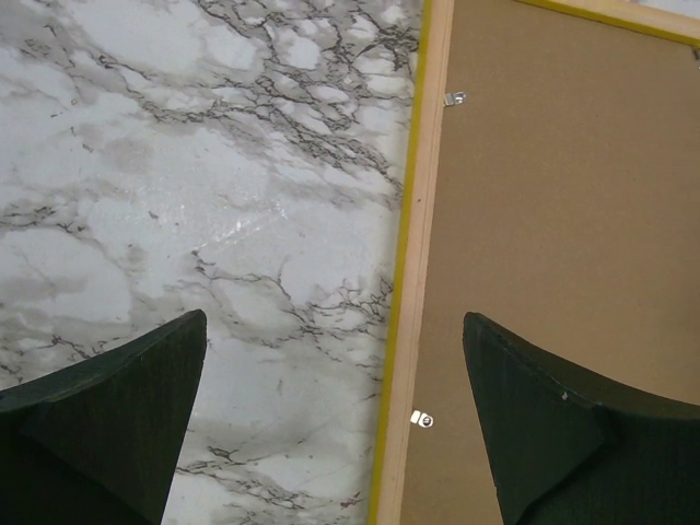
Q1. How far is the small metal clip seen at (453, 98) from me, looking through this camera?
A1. 28.4 centimetres

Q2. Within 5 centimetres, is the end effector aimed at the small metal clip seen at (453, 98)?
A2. no

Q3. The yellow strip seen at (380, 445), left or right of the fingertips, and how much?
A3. right: 2.3 centimetres

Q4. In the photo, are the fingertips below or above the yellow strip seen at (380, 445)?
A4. above

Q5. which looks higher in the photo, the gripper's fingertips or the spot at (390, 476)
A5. the gripper's fingertips

